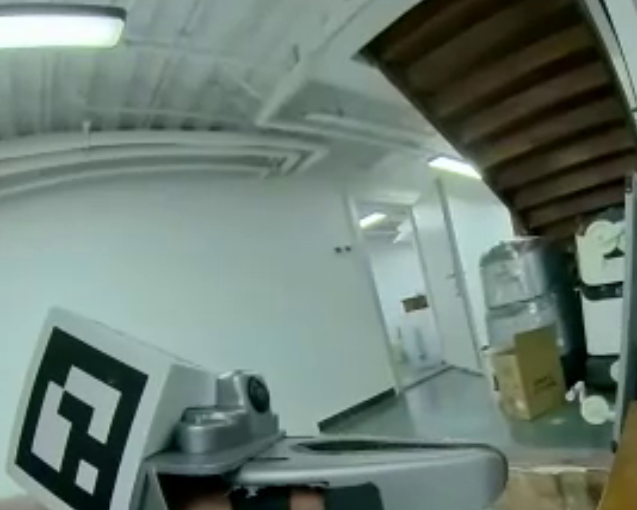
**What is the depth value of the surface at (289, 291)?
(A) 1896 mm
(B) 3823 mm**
(B) 3823 mm

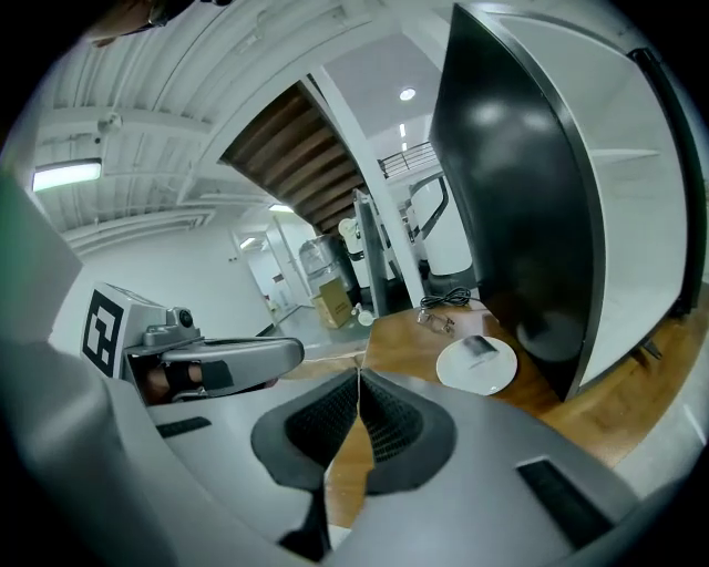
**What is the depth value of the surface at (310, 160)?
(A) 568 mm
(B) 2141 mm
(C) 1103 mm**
(B) 2141 mm

